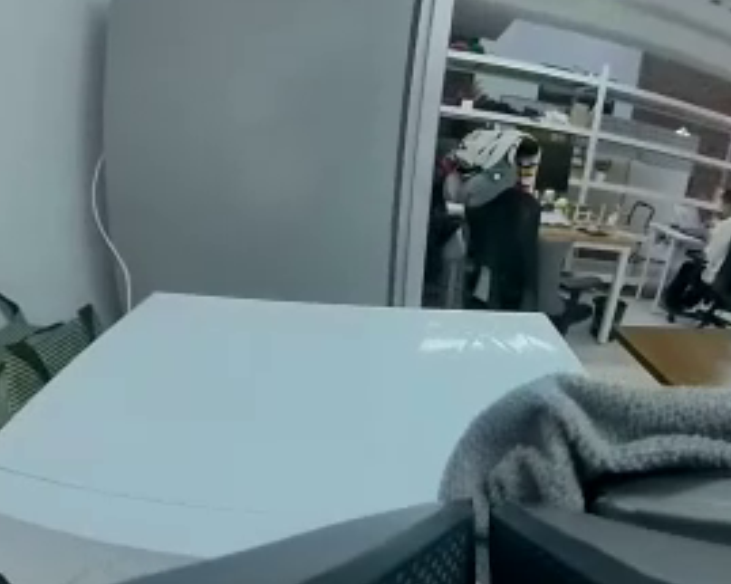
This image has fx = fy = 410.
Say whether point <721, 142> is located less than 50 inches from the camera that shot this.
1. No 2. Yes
1
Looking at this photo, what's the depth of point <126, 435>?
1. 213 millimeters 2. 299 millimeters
2
